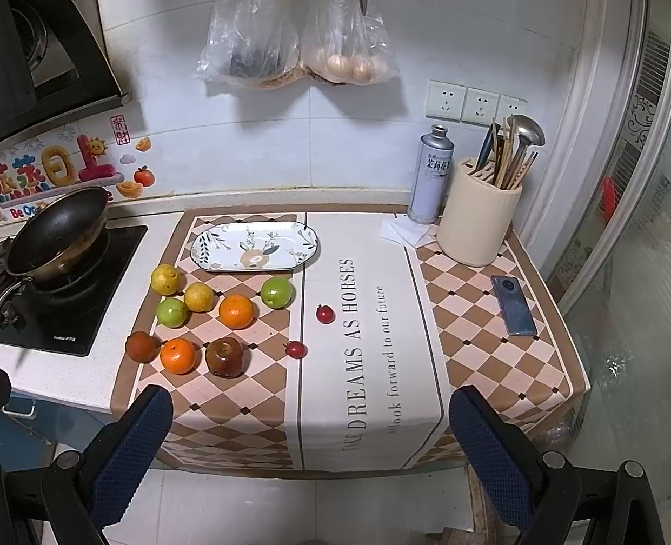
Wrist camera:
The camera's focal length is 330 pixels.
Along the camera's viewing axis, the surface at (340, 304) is 62.9 cm out.
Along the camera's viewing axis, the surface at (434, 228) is 80.6 cm out.
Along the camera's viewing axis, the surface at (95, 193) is 65.6 cm out.
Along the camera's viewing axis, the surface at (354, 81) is 55.4 cm out.
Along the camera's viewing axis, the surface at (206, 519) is 88.0 cm out.
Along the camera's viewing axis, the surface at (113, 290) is 62.5 cm out.
